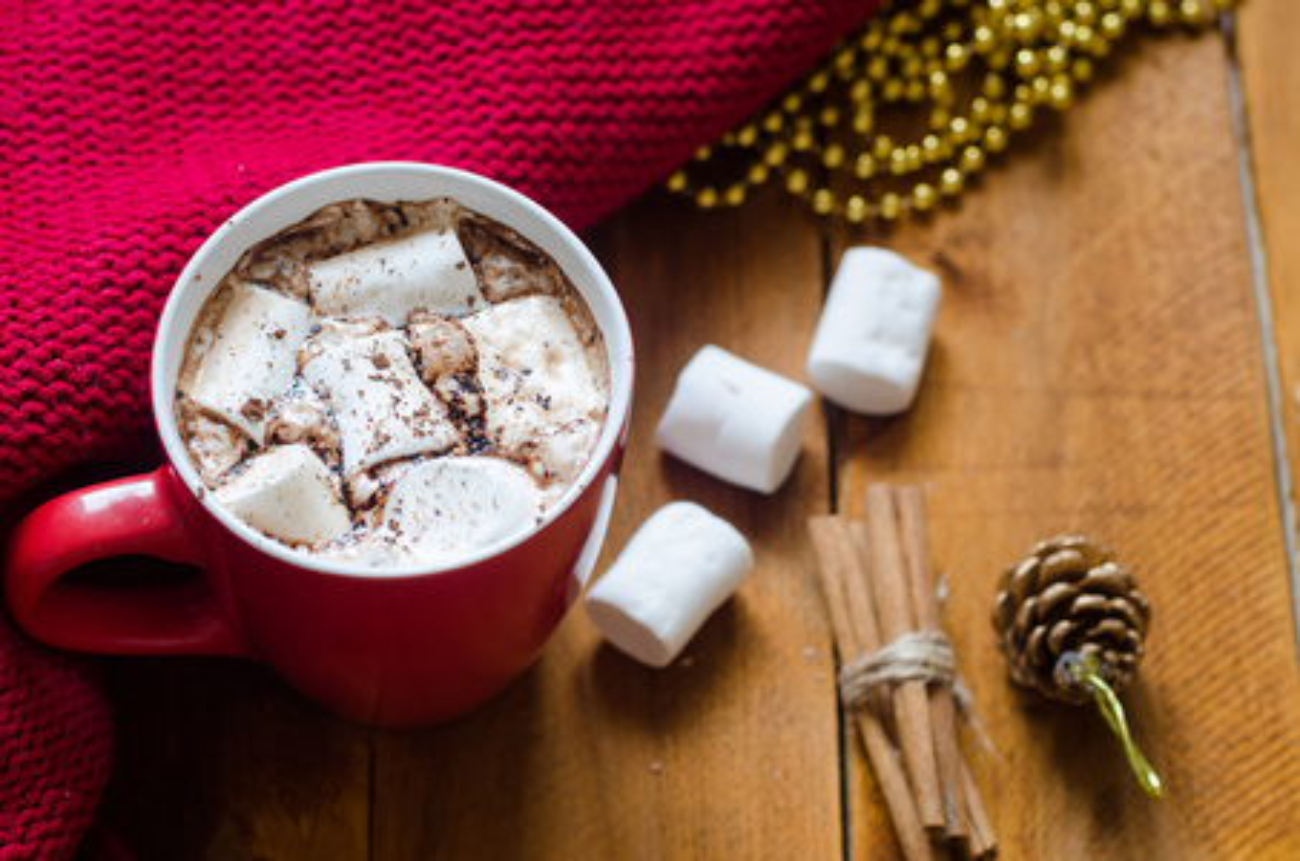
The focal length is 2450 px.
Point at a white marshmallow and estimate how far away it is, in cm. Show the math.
Location: (397, 279)
Edges: (311, 285), (472, 274)
Size in the image = sqrt((472 - 311)^2 + (285 - 274)^2) = 161 px
Physical size ≈ 3.0 cm
Depth = focal length * physical size / size in the image = 2450 * 3.0 / 161 = 45.7 cm
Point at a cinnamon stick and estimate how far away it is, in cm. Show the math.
Location: (931, 624)
Edges: (908, 486), (959, 839)
Size in the image = sqrt((959 - 908)^2 + (839 - 486)^2) = 357 px
Physical size ≈ 7.6 cm
Depth = focal length * physical size / size in the image = 2450 * 7.6 / 357 = 52.2 cm
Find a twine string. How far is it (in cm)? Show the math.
Location: (905, 670)
Edges: (842, 667), (965, 687)
Size in the image = sqrt((965 - 842)^2 + (687 - 667)^2) = 125 px
Physical size ≈ 2.6 cm
Depth = focal length * physical size / size in the image = 2450 * 2.6 / 125 = 51.0 cm
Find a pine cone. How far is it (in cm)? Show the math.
Location: (1068, 618)
Edges: (1043, 543), (1089, 698)
Size in the image = sqrt((1089 - 1043)^2 + (698 - 543)^2) = 162 px
Physical size ≈ 3.3 cm
Depth = focal length * physical size / size in the image = 2450 * 3.3 / 162 = 49.9 cm
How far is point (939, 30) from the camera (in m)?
0.574
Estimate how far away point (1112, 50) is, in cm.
57.4
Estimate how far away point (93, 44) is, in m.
0.494
